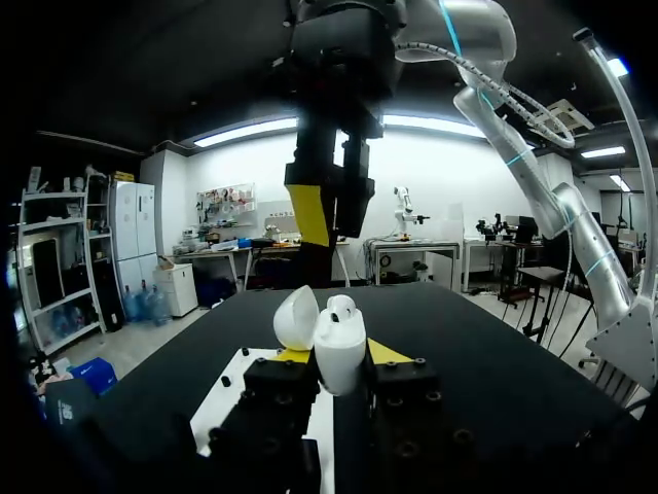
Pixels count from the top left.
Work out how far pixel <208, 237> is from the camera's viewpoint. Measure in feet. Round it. 10 feet
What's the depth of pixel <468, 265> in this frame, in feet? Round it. 9 feet
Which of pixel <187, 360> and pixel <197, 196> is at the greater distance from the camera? pixel <197, 196>
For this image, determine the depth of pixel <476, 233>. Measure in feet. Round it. 10 feet
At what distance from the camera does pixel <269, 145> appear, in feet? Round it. 10 feet
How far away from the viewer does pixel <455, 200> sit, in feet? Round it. 10 feet
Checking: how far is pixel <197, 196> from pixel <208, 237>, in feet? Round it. 3 feet
